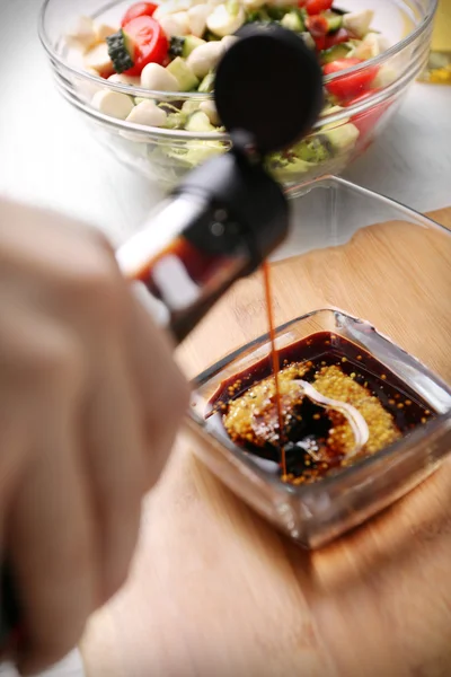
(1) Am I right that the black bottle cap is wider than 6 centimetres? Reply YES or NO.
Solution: NO
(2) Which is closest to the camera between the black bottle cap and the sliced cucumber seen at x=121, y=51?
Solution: The black bottle cap
